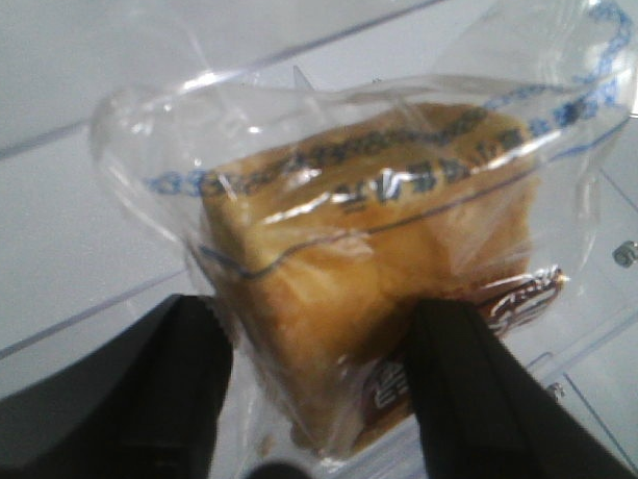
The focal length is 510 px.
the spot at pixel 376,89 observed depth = 35.1 centimeters
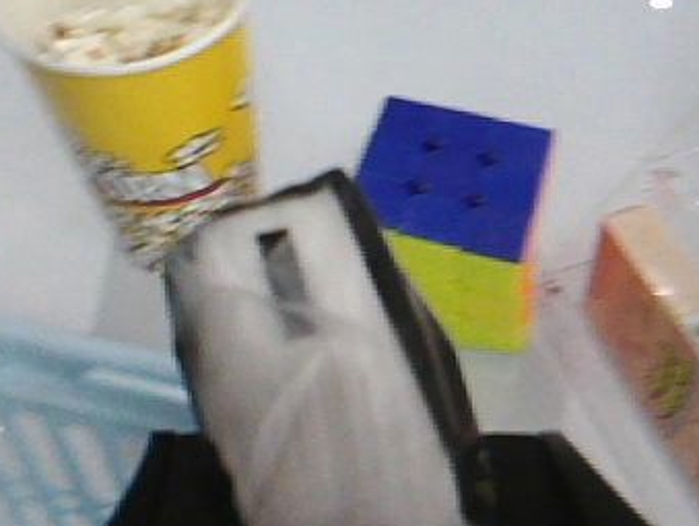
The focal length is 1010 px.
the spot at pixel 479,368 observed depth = 52.4 centimeters
